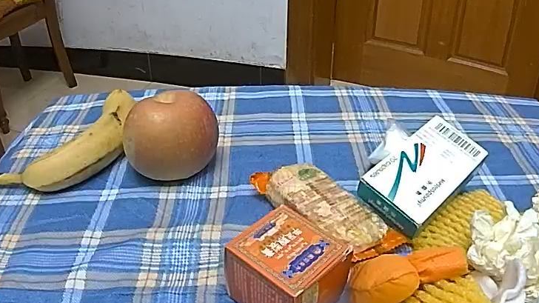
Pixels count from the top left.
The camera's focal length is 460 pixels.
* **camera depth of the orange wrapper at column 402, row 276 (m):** 0.214
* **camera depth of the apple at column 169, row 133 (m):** 0.295
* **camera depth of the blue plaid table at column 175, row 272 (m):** 0.265
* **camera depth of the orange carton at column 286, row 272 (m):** 0.213
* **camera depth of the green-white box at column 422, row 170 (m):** 0.292
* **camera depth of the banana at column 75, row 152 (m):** 0.306
